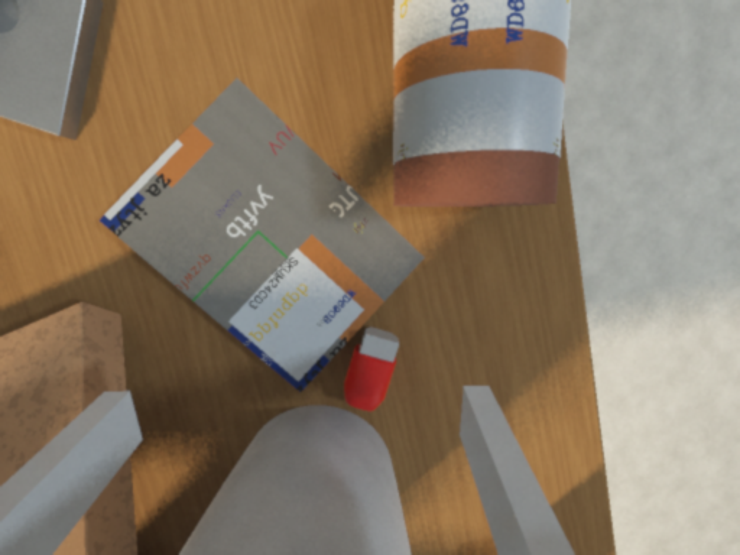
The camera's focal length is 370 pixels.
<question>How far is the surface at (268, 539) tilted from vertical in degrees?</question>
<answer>2 degrees.</answer>
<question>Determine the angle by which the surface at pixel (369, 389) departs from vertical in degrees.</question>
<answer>88 degrees.</answer>
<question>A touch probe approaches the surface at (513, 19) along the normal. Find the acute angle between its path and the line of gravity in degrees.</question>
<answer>4 degrees.</answer>
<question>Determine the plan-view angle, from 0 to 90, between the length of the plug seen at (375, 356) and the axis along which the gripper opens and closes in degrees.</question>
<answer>72 degrees.</answer>
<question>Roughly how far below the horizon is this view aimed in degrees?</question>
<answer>81 degrees.</answer>
